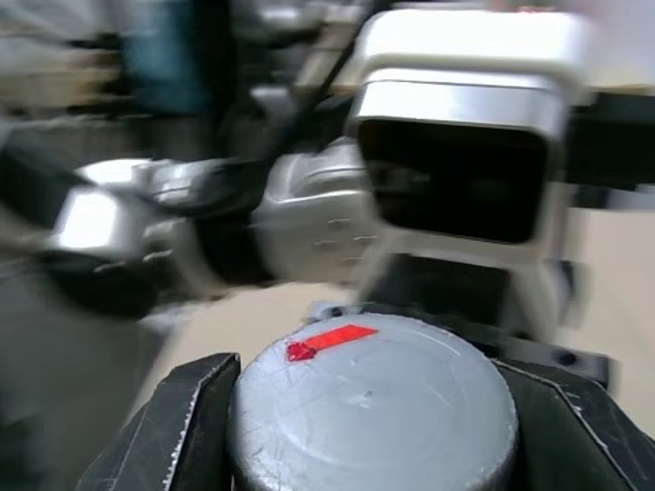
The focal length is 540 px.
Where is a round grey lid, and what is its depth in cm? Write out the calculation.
Position in the image: (372, 442)
Edge pixels: (229, 439), (514, 439)
Size in the image = 514 - 229 = 285 px
Physical size ≈ 4.2 cm
Depth = focal length * physical size / size in the image = 540 * 4.2 / 285 = 8.0 cm
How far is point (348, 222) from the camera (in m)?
0.22
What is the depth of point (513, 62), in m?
0.10
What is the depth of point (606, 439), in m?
0.07
